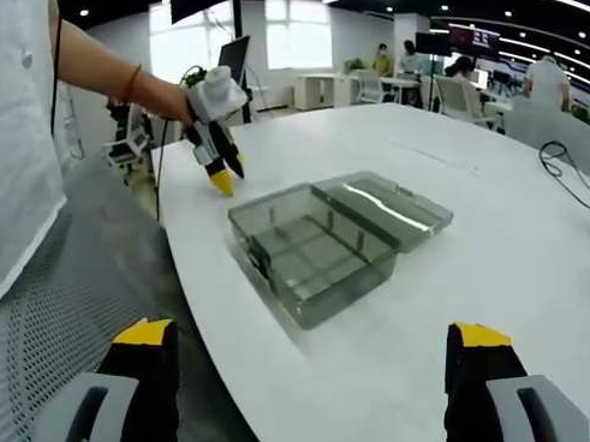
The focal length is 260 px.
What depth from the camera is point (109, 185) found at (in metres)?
0.270

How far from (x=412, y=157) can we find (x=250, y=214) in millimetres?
416

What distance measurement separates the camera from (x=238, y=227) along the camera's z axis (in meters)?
0.267

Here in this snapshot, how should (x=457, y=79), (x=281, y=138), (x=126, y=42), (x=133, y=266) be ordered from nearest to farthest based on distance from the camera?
1. (x=133, y=266)
2. (x=281, y=138)
3. (x=457, y=79)
4. (x=126, y=42)

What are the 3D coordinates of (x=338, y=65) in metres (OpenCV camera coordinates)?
(0.945, -3.592, 5.025)

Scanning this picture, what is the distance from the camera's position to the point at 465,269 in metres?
0.243

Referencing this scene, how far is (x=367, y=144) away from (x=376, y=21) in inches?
260.67

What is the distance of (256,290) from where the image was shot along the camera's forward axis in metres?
0.253

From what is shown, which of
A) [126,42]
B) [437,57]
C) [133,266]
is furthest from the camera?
[126,42]

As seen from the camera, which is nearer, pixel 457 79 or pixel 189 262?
pixel 189 262

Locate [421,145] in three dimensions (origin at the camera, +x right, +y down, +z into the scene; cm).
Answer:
(33.6, -20.1, 60.1)

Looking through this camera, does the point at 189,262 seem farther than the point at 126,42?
No

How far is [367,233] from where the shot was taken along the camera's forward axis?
0.875 feet

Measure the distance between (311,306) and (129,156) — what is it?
8.421 ft

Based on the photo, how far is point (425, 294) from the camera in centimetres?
22.5

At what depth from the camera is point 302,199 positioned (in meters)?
0.341

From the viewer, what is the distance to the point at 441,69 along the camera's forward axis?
2.704 meters

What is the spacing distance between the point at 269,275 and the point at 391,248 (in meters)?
0.121

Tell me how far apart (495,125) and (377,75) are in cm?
199.4

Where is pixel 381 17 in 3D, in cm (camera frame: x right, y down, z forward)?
(213.0, -527.1, 472.3)

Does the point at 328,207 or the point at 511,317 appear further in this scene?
the point at 328,207

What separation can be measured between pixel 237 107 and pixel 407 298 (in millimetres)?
342

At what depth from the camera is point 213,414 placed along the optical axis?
0.478ft
